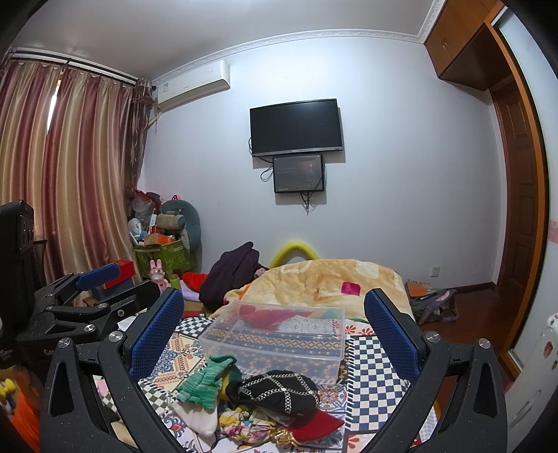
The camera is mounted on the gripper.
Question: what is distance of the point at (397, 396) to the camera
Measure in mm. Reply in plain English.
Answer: The range from the camera to the point at (397, 396) is 227 mm.

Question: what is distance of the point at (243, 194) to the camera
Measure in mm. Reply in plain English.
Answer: The range from the camera to the point at (243, 194) is 1843 mm.

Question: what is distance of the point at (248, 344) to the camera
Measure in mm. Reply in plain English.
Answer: The range from the camera to the point at (248, 344) is 430 mm.

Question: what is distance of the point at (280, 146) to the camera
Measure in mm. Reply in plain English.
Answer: The range from the camera to the point at (280, 146) is 1619 mm.

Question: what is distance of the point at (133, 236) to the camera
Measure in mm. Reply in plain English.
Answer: The range from the camera to the point at (133, 236) is 1744 mm.

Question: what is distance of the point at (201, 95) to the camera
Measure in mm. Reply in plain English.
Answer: The range from the camera to the point at (201, 95) is 1778 mm.

